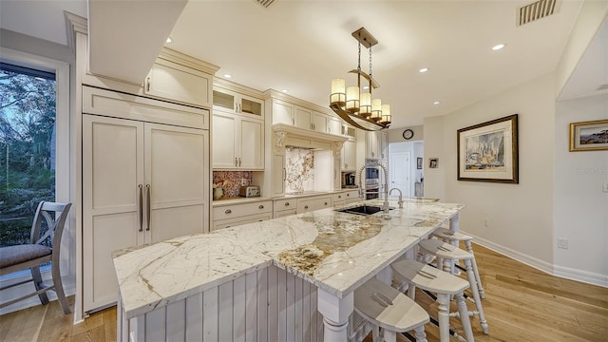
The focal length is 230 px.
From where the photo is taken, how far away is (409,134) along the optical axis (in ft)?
20.0

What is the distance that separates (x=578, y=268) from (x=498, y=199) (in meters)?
1.21

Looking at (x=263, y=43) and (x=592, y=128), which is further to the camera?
(x=592, y=128)

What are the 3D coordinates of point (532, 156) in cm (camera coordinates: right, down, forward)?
(313, -20, 319)

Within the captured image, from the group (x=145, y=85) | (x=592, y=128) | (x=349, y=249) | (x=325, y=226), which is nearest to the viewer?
(x=349, y=249)

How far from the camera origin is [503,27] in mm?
1971

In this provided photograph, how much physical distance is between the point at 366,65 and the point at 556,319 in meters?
2.95

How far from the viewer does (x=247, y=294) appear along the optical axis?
42.1 inches

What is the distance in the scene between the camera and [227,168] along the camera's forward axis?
3.07m

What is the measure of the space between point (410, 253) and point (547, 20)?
233cm

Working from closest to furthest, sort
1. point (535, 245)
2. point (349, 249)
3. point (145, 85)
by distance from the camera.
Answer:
point (349, 249), point (145, 85), point (535, 245)

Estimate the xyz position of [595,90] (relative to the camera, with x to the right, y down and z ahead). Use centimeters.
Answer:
(315, -87, 252)

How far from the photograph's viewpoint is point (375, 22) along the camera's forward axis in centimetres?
188

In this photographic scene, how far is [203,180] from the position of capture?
257 cm

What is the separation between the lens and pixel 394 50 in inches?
91.4

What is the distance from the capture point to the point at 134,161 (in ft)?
6.93

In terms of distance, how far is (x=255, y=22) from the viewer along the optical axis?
1888 millimetres

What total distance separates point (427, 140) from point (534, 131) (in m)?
2.00

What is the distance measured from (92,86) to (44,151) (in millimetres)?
1038

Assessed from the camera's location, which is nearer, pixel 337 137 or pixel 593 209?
pixel 593 209

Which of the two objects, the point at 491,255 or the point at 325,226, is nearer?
the point at 325,226

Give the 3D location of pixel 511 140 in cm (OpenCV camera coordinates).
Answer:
(309, -46, 346)

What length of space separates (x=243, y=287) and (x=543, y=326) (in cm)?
252
